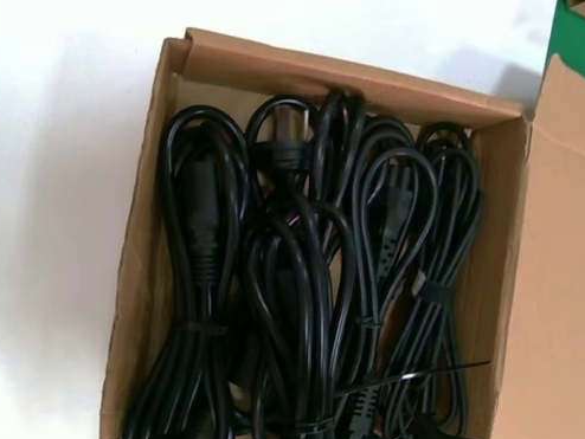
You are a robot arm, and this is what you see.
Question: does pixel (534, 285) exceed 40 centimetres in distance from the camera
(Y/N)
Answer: N

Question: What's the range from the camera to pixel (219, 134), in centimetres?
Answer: It's roughly 22.4 centimetres from the lens.

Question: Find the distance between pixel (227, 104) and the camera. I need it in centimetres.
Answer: The camera is 24.5 centimetres from pixel (227, 104).

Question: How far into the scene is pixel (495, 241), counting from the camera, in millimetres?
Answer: Depth: 266 millimetres.

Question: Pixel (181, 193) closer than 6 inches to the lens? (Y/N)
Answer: N

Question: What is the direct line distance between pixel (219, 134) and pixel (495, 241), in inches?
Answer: ~6.5 inches

